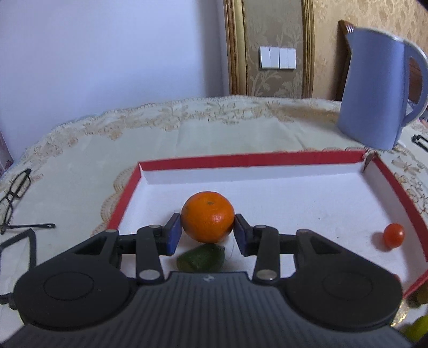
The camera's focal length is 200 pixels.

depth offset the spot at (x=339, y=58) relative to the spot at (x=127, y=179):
19.0 in
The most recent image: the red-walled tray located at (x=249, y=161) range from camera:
8.9 in
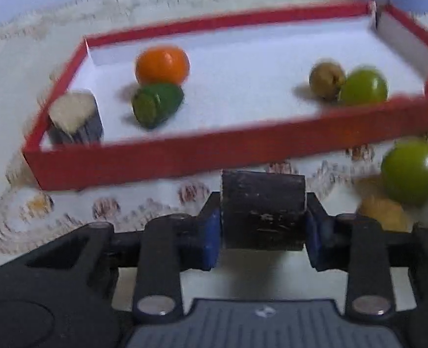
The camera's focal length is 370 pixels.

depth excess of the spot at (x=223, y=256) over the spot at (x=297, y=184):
1.4 in
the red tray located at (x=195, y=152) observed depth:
7.9 in
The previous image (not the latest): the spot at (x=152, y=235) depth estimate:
3.6 in
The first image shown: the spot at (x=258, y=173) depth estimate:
9.0 in
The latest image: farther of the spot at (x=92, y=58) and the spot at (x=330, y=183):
the spot at (x=92, y=58)
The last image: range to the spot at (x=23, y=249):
7.2 in
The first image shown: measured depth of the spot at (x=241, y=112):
16.8 in
